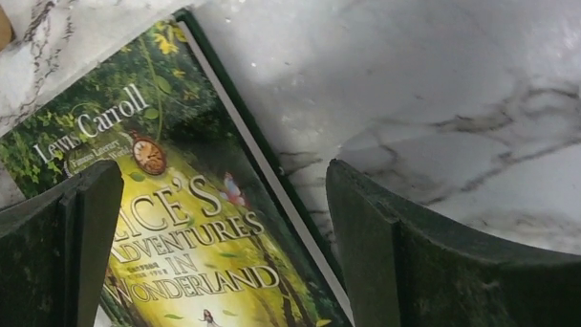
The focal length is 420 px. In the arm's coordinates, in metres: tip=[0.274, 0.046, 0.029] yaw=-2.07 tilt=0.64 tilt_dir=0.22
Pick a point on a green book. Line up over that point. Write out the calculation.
Green book: at (222, 276)
Going straight down, the gripper lands at: (229, 163)
Gap right in the image ≈ -0.006 m
Gap up in the image ≈ -0.057 m
Image right, in the arm's axes = (cos(yaw), sin(yaw)) = (cos(-2.07), sin(-2.07)) = (-0.479, -0.878)
Image up, in the arm's axes = (-sin(yaw), cos(yaw)) = (0.878, -0.479)
Move = gap right × image right + gap up × image up = -0.006 × (-0.479, -0.878) + (-0.057) × (0.878, -0.479) = (-0.047, 0.033) m
Target = tip + move = (0.274, 0.046) + (-0.047, 0.033) = (0.227, 0.079) m
Distance to move = √((-0.047)² + 0.033²) = 0.057 m
Lined up before moving (within 0.02 m)? 0.057 ≥ 0.02, so no
